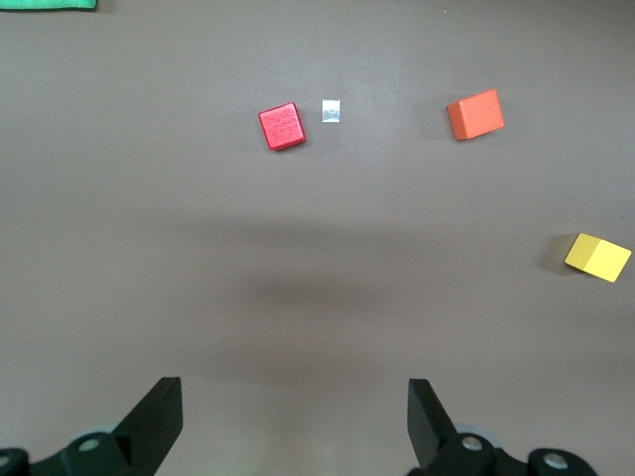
### What's the straight-line gap from fingertip to the red block at 281,123, in mm? Leave out the unit.
399

### Where do I need to move, side to side and up and down, to be pointing at the orange cube at 474,114, in mm?
right 207, up 196

### What is the projected distance from the fingertips to the orange cube at 474,114 along the approach direction, in mm? Leave out the unit.
343

